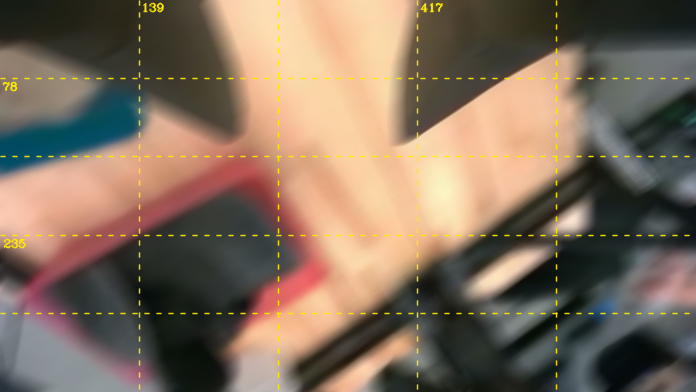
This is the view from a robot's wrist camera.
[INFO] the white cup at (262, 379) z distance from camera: 54.2 cm.
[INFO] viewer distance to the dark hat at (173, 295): 38.7 cm.
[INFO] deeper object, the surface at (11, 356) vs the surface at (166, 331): The surface at (11, 356).
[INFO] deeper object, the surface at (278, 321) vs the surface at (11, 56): The surface at (278, 321).
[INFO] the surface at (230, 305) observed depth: 42.3 cm.
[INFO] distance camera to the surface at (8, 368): 136.0 cm.
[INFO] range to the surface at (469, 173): 57.8 cm.
